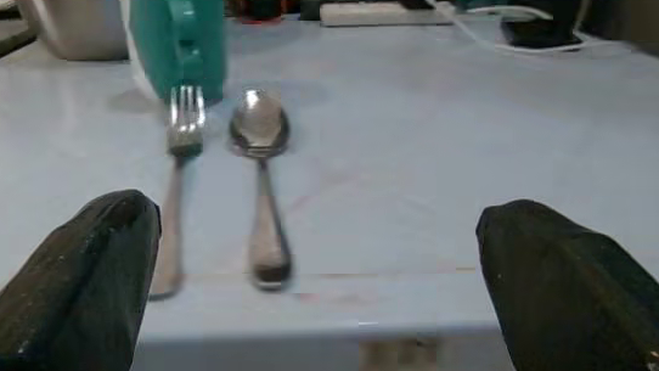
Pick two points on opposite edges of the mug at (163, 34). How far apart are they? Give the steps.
Real size ~ 7.5 cm
Opposite edges: (127, 36), (224, 31)
Size in pixels = sqrt((224 - 127)**2 + (36 - 31)**2) = 97 px
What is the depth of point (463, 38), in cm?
61.4
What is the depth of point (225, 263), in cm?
21.6
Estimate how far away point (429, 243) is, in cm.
22.5
